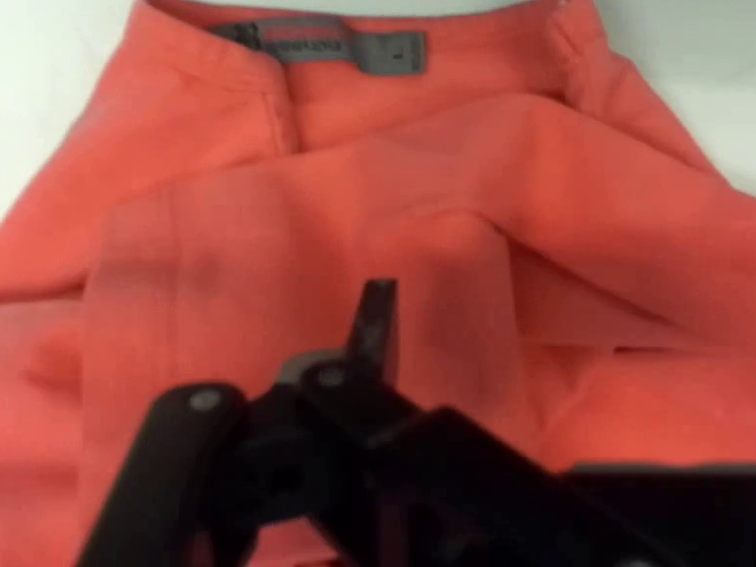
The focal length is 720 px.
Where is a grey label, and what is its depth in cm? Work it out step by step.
Location: (313, 38)
Edges: (214, 27), (425, 56)
Size in the image = √((425 − 214)² + (56 − 27)²) = 213 px
Actual size ≈ 6.2 cm
Distance = focal length × actual size / size in the image = 720 × 6.2 / 213 = 21.0 cm
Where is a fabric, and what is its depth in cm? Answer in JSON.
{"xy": [256, 181], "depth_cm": 18.9}
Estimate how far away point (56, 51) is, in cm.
22.5
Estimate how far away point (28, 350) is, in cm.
18.8
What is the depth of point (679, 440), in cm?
19.4
